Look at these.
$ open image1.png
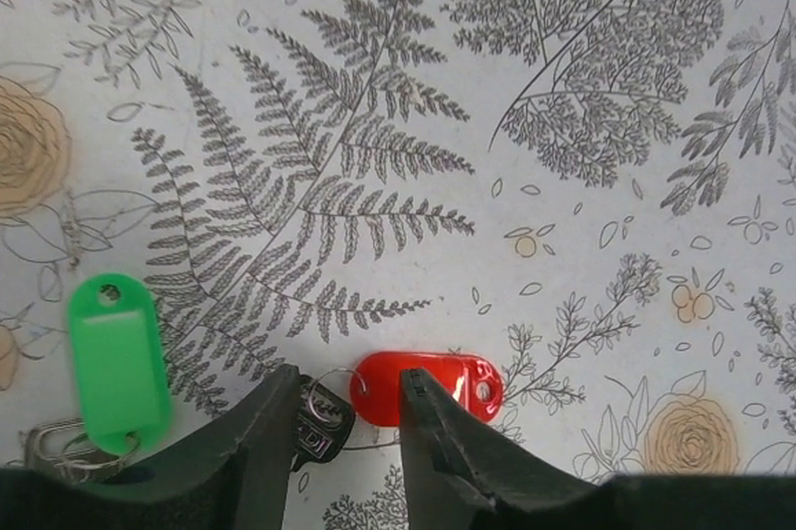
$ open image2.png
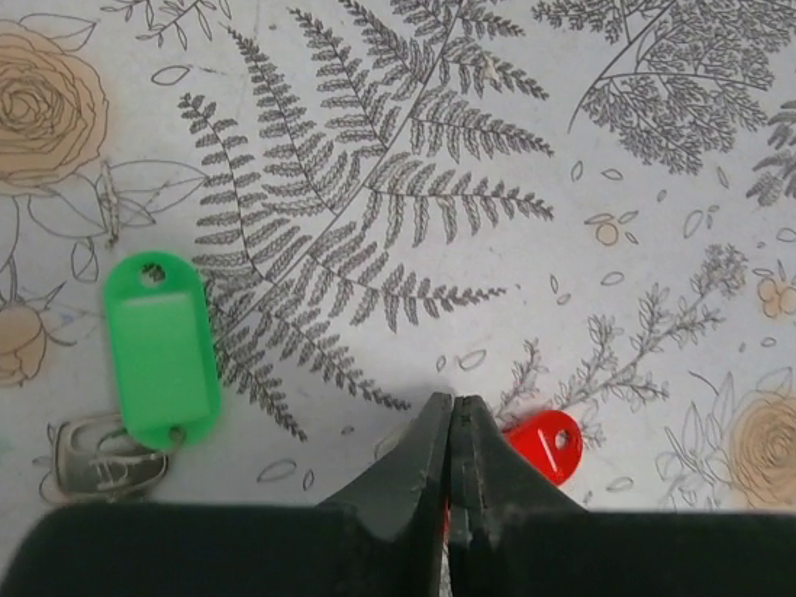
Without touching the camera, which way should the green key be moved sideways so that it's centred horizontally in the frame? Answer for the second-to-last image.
Right
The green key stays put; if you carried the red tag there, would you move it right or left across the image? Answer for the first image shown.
Left
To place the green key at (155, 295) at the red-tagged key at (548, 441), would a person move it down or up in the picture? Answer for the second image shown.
Down
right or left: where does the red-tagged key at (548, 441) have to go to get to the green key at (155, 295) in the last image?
Left
